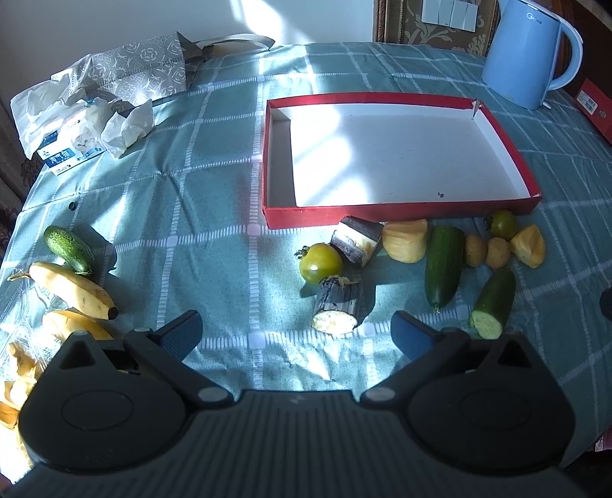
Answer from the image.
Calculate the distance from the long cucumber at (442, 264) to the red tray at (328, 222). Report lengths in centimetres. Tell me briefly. 10.8 cm
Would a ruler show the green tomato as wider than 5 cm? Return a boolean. False
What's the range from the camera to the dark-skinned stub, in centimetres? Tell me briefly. Somewhere near 19.8 cm.
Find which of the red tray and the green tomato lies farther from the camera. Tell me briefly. I'd go with the red tray.
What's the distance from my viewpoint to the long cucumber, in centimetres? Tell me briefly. 21.6 cm.
